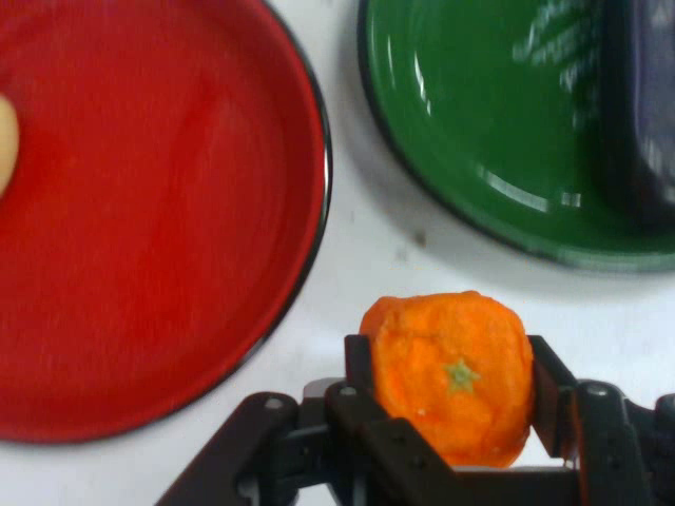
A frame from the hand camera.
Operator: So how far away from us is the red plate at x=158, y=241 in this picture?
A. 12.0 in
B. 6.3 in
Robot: A
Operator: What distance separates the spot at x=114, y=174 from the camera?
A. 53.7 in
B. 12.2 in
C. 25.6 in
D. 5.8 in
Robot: B
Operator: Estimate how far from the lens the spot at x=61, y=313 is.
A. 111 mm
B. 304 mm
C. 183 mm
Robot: B
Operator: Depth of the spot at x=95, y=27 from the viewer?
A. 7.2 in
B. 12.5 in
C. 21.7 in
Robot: B
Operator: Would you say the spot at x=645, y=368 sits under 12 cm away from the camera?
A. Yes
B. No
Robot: B
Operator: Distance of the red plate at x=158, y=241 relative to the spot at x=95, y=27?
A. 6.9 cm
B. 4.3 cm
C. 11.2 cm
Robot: C
